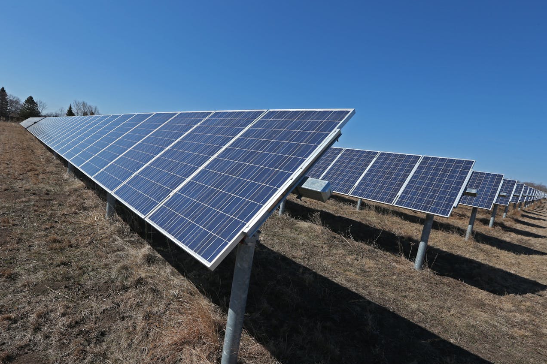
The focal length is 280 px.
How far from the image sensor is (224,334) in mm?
4882

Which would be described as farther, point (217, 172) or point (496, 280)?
point (496, 280)

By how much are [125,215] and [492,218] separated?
2340 centimetres

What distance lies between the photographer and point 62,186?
12188 mm

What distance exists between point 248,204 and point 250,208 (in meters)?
0.13

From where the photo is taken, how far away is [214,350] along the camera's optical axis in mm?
4265

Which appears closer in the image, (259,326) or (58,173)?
(259,326)

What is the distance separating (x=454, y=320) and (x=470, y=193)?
19.1ft

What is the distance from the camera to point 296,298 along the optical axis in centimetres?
643

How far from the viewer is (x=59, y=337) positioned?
415 cm

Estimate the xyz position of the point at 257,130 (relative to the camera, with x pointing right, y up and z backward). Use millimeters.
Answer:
(-371, 1145, -6228)

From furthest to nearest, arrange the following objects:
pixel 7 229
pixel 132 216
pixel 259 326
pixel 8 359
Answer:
pixel 132 216, pixel 7 229, pixel 259 326, pixel 8 359

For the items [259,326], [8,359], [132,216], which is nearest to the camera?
[8,359]

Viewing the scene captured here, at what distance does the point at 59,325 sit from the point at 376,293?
704cm

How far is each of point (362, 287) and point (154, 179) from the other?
242 inches

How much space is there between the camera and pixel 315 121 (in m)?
5.40

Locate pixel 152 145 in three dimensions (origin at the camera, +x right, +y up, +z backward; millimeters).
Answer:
(-3856, 1166, -8660)

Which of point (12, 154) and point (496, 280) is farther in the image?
point (12, 154)

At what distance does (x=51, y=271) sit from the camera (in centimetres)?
566

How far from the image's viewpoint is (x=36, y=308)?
15.1 feet

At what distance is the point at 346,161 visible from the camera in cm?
1719

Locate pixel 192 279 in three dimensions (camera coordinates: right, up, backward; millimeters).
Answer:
(-1935, -2313, -6426)

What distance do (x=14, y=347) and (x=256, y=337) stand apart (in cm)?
364
